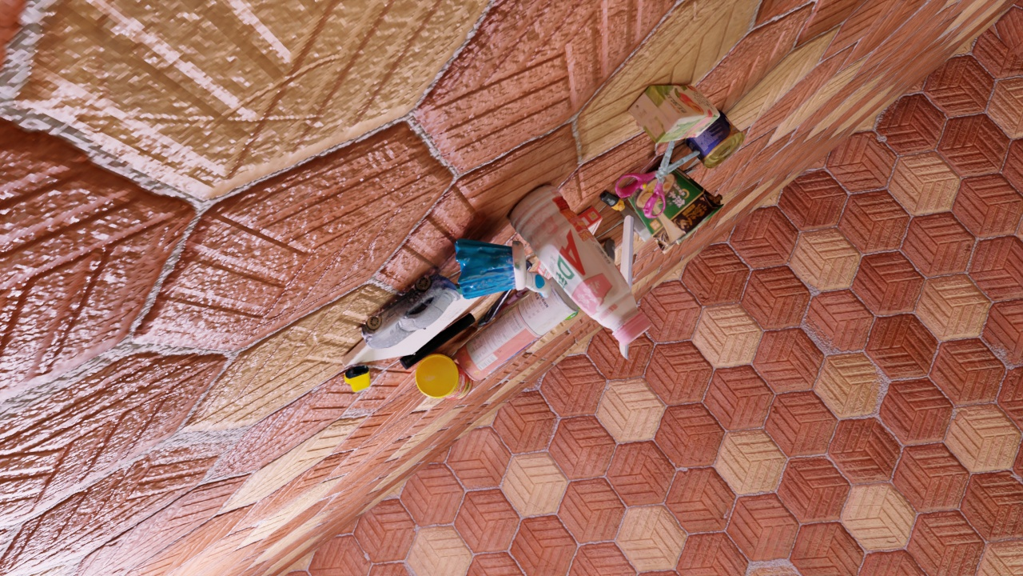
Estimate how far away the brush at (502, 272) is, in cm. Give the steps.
Opposite edges: (457, 282), (546, 282)
Physical size parallel to the image plane: about 10.8 cm
Size in the image = 546 - 457 = 89 px
Focal length: about 730 px
Distance = focal length * physical size / size in the image = 730 * 10.8 / 89 = 88.6 cm
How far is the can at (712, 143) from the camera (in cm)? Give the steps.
Opposite edges: (704, 165), (744, 132)
Physical size parallel to the image plane: about 8.0 cm
Size in the image = sqrt((744 - 704)^2 + (165 - 132)^2) = 52 px
Distance = focal length * physical size / size in the image = 730 * 8.0 / 52 = 112.3 cm
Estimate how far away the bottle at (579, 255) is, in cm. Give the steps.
Opposite edges: (526, 195), (638, 337)
Physical size parallel to the image plane: about 20.3 cm
Size in the image = sqrt((638 - 526)^2 + (337 - 195)^2) = 181 px
Distance = focal length * physical size / size in the image = 730 * 20.3 / 181 = 81.9 cm
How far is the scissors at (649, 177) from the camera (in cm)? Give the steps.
Opposite edges: (695, 151), (648, 218)
Physical size parallel to the image plane: about 11.7 cm
Size in the image = sqrt((695 - 648)^2 + (218 - 151)^2) = 82 px
Distance = focal length * physical size / size in the image = 730 * 11.7 / 82 = 104.2 cm
